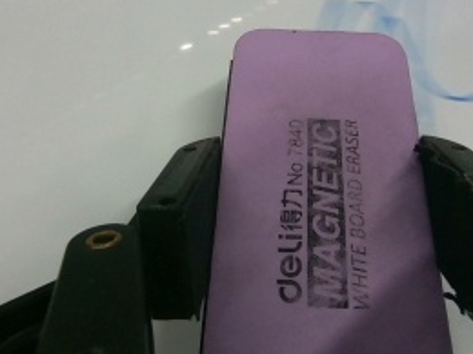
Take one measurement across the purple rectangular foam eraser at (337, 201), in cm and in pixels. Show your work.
Real span ≈ 4.4 cm
Edges: (219, 201), (424, 201)
Apparent span = 424 - 219 = 205 px
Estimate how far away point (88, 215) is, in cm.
12.1
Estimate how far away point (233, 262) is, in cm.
7.9
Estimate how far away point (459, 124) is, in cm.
13.8
